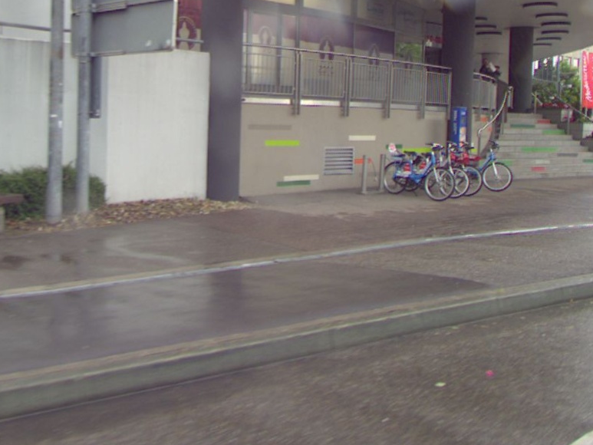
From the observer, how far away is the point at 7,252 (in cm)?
820

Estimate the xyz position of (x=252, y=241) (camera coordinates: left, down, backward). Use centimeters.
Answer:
(58, 23, -994)

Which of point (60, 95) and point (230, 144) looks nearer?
point (60, 95)

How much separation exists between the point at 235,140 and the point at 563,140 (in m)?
16.2

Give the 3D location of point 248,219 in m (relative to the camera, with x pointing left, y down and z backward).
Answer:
(0.74, -0.03, -11.61)

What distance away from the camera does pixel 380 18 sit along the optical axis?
21.9 meters

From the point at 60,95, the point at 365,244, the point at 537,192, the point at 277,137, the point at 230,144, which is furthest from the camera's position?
the point at 537,192

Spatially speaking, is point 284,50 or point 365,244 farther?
point 284,50

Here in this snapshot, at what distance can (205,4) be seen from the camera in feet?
44.9

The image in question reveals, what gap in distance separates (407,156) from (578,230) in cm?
472

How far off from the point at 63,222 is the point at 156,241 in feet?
6.03

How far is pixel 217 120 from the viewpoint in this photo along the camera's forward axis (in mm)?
13770

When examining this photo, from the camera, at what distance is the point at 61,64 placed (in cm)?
1165

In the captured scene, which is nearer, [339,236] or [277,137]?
[339,236]

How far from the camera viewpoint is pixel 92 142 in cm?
1195

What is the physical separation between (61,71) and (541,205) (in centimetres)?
942

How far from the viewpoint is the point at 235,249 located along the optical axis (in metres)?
9.22

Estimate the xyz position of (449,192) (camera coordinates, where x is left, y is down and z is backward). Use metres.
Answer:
(-2.89, -0.58, -15.75)

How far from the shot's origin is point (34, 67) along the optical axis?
11.4 m

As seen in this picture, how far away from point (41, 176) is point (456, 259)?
6.04 meters

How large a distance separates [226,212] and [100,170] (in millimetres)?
2139

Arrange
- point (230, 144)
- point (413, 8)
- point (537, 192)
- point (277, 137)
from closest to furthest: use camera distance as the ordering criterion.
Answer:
point (230, 144) → point (277, 137) → point (537, 192) → point (413, 8)

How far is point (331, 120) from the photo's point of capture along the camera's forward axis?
16.6m
